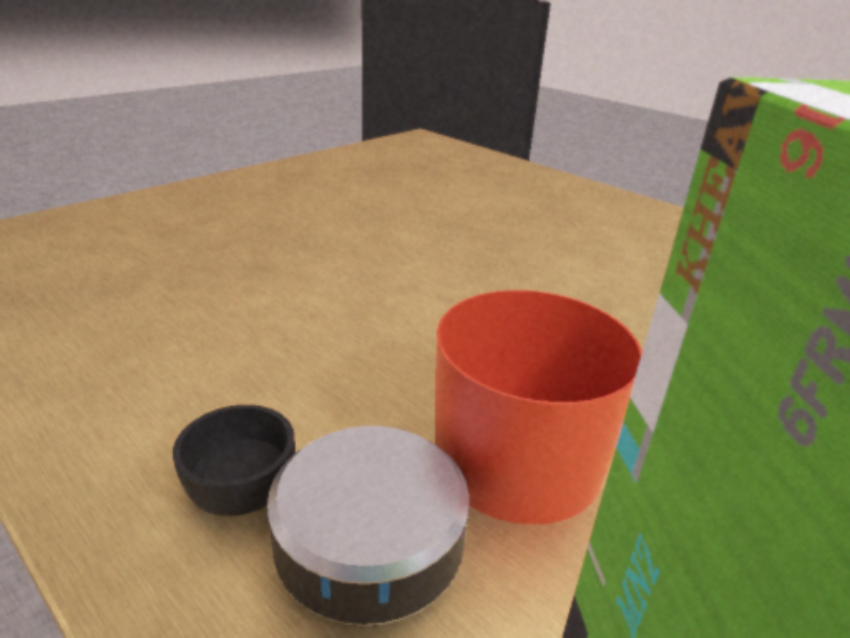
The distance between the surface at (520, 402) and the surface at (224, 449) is 16.2 centimeters.
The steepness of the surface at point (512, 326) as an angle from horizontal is 88 degrees.
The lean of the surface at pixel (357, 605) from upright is 0 degrees.
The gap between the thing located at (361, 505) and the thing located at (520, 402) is 0.6 centimeters.
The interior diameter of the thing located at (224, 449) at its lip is 5.0 centimeters.
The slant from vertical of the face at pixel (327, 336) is 90 degrees.
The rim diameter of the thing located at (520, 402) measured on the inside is 9.3 centimeters.
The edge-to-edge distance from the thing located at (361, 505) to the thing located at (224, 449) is 0.6 centimeters.
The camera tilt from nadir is 59 degrees.
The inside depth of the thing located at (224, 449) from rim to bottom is 1.9 centimeters.
